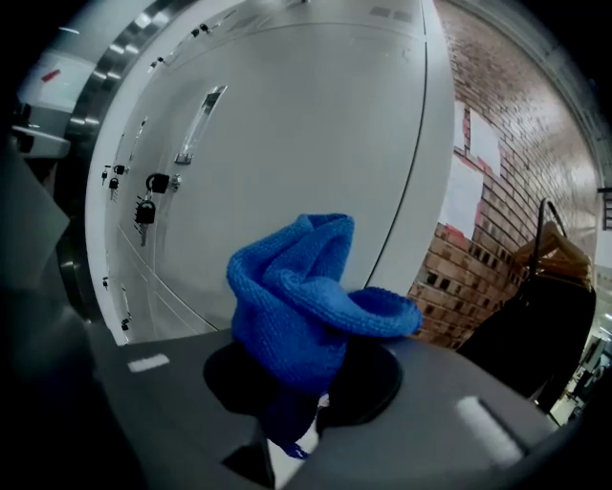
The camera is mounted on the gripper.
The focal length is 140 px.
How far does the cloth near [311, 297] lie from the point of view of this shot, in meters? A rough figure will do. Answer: It's 0.06 meters away.
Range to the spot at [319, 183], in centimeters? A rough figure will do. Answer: About 10 centimeters from the camera.
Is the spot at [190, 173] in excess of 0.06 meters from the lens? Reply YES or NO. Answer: YES
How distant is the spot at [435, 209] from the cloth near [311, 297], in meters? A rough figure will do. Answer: About 0.10 meters apart.
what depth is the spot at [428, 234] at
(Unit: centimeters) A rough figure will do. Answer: Estimated at 8 centimeters.
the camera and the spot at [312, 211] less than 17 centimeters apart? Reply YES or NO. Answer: YES
